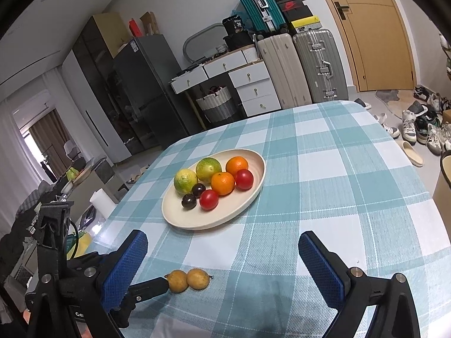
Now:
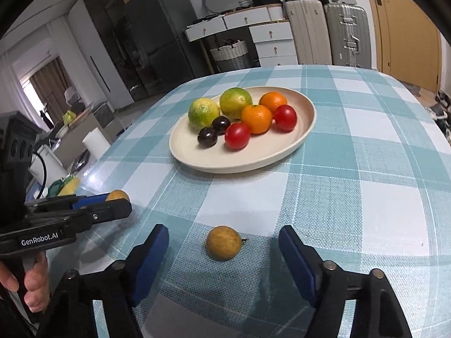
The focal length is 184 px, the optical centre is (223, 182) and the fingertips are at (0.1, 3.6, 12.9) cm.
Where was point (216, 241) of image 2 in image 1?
[192, 278]
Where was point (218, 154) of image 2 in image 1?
[197, 214]
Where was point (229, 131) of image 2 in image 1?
[202, 197]
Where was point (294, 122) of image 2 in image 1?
[251, 181]
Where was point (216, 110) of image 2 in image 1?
[194, 178]
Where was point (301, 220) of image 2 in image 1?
[251, 257]
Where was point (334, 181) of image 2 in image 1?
[278, 225]
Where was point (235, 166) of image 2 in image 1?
[208, 224]
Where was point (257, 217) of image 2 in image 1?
[221, 259]
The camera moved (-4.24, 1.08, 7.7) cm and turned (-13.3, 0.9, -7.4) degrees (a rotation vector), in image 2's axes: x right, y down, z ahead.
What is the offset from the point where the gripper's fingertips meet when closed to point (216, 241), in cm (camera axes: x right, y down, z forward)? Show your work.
Match in image 1: (192, 278)
Lens distortion: too large to triangulate
Depth ≈ 12.6 cm
Right of the camera = (x - centre x) * depth / focal length = (216 - 223) * 12.6 / 184 = -0.5 cm
Down from the camera = (y - centre y) * depth / focal length = (241 - 182) * 12.6 / 184 = 4.0 cm
From the fingertips = (right, down, depth) - fingertips = (-0.5, 4.0, 12.6) - (0.1, 3.6, 12.9) = (-0.6, 0.4, -0.3) cm
Between the fingers? yes
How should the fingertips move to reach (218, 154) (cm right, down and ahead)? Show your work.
Match in image 1: (197, 214)
Lens distortion: small
Without the rotation = (197, 214) rotated by (13.3, -0.9, 7.4) degrees = (193, 167)
Disparity in x = 193 - 218 = -25 px
Pixels from centre = 193 - 223 = -30 px
Depth = (focal length * move right - pixels from centre * move ahead) / disparity = (184 * (-4.24) - (-30) * 7.7) / (-25) = (-780.16 - (-231)) / (-25) = -549.16 / (-25) = 22.0 cm
Right of the camera = (x - centre x) * depth / focal length = (218 - 223) * 22.0 / 184 = -0.6 cm
Down from the camera = (y - centre y) * depth / focal length = (154 - 182) * 22.0 / 184 = -3.3 cm
From the fingertips = (right, down, depth) - fingertips = (-0.6, -3.3, 22.0) - (0.1, 3.6, 12.9) = (-0.7, -6.9, 9.1) cm
Between the fingers? no
